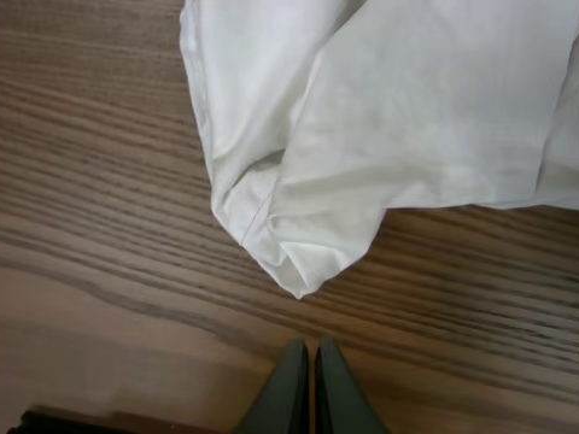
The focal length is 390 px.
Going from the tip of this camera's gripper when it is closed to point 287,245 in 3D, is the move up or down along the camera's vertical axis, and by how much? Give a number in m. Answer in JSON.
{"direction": "up", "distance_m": 0.023}

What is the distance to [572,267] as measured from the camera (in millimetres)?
198

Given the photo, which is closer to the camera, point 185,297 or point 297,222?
point 297,222

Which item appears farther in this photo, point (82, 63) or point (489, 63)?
point (82, 63)

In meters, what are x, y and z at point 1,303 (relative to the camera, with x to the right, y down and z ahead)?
(-0.181, 0.055, 0.258)

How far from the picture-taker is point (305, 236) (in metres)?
0.150

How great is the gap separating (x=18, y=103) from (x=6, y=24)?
0.036 meters

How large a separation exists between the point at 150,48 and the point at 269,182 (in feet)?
0.288

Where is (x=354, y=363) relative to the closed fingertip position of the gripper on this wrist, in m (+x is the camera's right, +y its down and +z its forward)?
(0.035, 0.057, 0.146)

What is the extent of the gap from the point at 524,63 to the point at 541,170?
45 mm

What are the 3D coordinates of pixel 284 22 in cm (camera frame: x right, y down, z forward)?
(-0.2, -7.1, 14.3)

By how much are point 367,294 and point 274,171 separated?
0.321 ft

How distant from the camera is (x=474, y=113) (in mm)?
150

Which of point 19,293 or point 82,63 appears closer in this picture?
point 82,63

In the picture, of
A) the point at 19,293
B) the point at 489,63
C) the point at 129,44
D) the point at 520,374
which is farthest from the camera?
the point at 19,293

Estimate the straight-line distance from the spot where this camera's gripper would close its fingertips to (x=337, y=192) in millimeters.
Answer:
70

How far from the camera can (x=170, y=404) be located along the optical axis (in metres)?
0.274

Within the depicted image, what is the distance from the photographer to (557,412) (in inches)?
9.26

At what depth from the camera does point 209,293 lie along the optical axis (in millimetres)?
234

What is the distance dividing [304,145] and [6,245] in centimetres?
20.1

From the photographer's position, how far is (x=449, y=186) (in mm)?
156

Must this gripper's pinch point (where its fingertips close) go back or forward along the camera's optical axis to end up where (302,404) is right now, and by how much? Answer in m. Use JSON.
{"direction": "back", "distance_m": 0.022}

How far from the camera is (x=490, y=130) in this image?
0.152m

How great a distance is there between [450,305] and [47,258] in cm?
23.7

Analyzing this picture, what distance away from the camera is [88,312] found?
0.252m

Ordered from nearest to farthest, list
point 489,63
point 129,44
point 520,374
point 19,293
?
1. point 489,63
2. point 129,44
3. point 520,374
4. point 19,293

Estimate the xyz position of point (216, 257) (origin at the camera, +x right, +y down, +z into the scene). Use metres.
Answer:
(-0.041, 0.023, 0.224)
